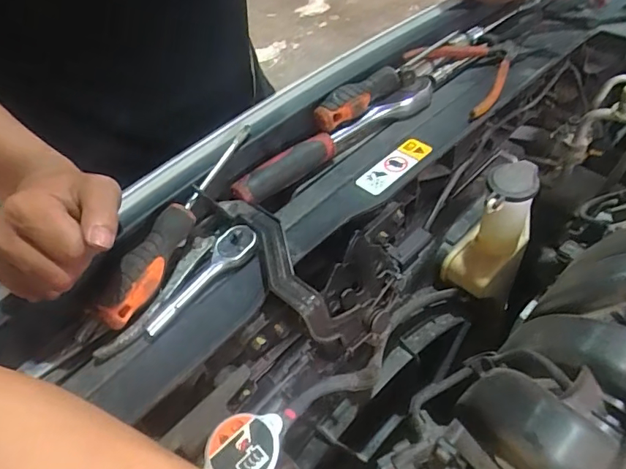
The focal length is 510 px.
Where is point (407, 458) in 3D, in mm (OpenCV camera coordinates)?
(68, 160, 360)

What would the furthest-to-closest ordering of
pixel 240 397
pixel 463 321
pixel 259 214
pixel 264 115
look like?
pixel 463 321
pixel 264 115
pixel 259 214
pixel 240 397

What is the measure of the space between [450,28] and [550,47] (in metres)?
0.11

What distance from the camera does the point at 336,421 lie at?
16.98 inches

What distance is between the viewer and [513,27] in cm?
54.3

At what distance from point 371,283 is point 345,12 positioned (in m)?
2.06

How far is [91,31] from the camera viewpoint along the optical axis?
0.50 meters

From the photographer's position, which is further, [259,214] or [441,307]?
[441,307]

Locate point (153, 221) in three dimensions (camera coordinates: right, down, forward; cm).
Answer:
(-12.3, -1.0, 38.8)

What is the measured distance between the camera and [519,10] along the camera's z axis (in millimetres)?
553

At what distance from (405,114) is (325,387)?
272 mm

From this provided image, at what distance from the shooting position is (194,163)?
0.43 metres

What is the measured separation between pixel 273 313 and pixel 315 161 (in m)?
0.15

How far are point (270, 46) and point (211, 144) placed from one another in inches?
70.23

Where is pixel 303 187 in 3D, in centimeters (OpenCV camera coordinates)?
(-0.8, -4.2, 44.6)

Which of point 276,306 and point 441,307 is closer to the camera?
point 276,306

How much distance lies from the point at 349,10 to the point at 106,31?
1867mm

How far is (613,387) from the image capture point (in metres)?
0.36

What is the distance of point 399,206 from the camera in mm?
427

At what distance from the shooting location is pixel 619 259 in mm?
430

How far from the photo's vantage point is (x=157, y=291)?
0.38 meters

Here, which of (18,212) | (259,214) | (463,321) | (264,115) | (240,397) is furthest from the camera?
(463,321)
